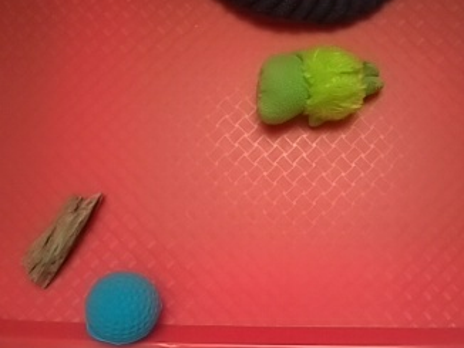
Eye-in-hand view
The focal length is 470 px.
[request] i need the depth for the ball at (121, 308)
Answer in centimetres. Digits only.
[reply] 25.4
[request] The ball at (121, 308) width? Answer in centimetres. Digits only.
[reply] 4.2
